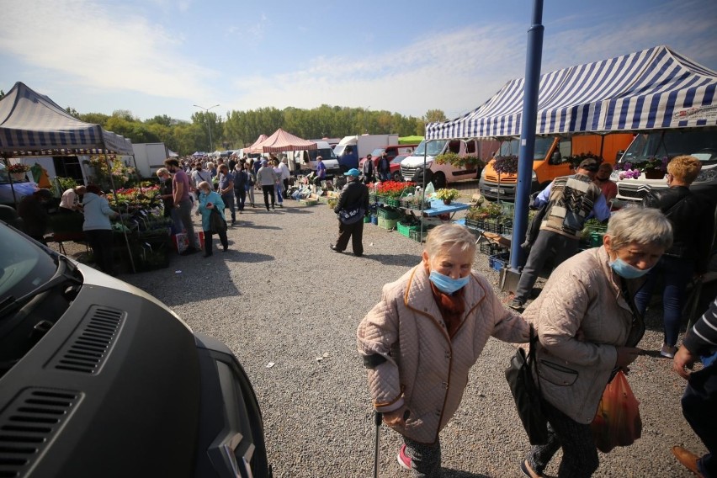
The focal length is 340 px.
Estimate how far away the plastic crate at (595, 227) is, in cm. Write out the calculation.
Edges: (584, 226), (607, 227)
True size ≈ 32.8 cm
Apparent size = √((607 − 584)² + (227 − 226)²) = 23 px
Distance from the camera = focal length × true size ÷ apparent size = 340 × 32.8 ÷ 23 = 484.9 cm
